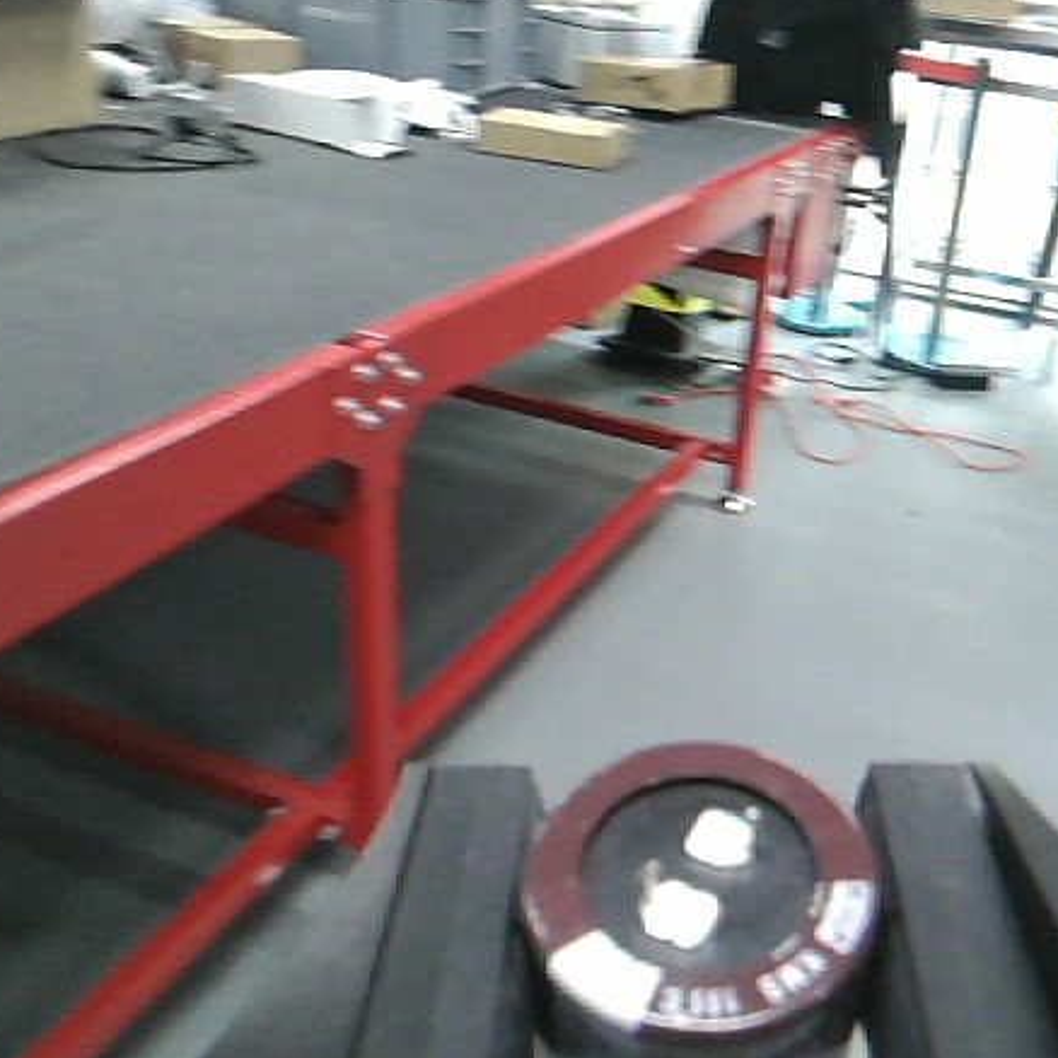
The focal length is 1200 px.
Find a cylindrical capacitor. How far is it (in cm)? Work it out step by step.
Position in the image: (701, 885)
Opposite edges: (532, 943), (870, 943)
Span in the image = 870 - 532 = 338 px
Physical span ≈ 2.6 cm
Depth = focal length * physical span / span in the image = 1200 * 2.6 / 338 = 9.2 cm
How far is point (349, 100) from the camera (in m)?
1.913
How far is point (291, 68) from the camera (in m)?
2.333
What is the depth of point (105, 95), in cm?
205.8
